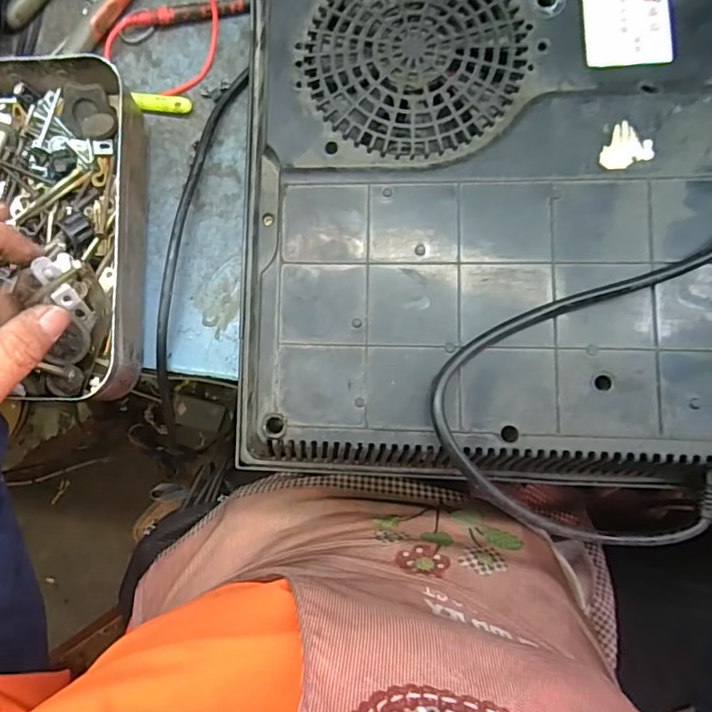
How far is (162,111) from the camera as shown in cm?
35.4

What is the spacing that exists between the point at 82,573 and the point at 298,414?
3.537ft

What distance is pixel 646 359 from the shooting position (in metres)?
0.30

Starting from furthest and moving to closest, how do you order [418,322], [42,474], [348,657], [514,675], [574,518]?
[42,474] → [574,518] → [418,322] → [514,675] → [348,657]

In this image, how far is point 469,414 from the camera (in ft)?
0.97

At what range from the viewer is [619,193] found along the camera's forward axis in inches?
12.40

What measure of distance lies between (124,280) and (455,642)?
25.9cm

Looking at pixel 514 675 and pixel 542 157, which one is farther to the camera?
pixel 542 157

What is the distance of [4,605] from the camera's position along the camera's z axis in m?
0.28

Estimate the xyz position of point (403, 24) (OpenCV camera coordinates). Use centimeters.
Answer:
(2.3, -18.8, 31.8)

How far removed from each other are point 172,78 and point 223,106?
48 millimetres

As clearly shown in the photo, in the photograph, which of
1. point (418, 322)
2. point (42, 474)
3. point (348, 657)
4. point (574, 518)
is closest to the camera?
point (348, 657)

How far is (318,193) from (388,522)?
0.23m

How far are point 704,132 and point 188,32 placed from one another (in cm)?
31.8

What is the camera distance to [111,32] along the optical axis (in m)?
0.36

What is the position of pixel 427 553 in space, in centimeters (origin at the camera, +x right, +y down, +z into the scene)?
(4.2, 12.8, 36.4)

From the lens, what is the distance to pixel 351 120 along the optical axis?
12.26 inches

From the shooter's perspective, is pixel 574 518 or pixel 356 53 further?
pixel 574 518

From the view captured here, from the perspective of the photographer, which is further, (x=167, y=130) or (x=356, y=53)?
(x=167, y=130)

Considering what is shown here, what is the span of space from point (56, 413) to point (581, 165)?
1012mm

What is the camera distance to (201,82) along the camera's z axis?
36.3 cm

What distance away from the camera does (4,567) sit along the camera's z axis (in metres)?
0.28

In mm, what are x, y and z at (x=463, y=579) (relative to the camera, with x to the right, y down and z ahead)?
(63, 139, 353)
